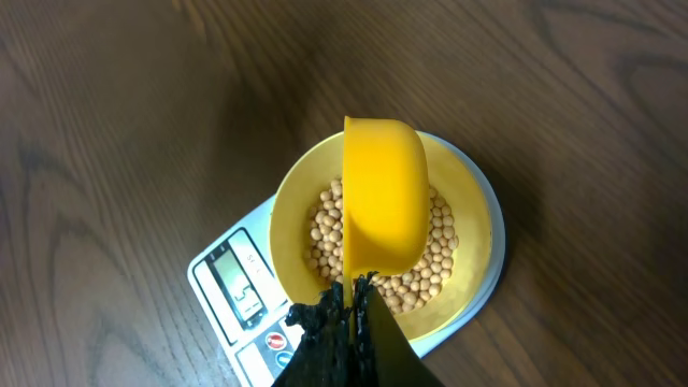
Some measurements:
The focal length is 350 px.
I need to know which is nearer the camera, the yellow scoop @ column 385, row 166 or the bowl. Format: JSON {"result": "yellow scoop"}
The yellow scoop @ column 385, row 166, length end to end? [centimeters] Format: JSON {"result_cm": 5.6}
The scale is how far from the camera? [centimeters] Format: JSON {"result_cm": 25.9}
How long would a straight line from the bowl @ column 316, row 168 to the scale @ column 238, row 289 be? [centimeters] Format: JSON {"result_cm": 11.5}
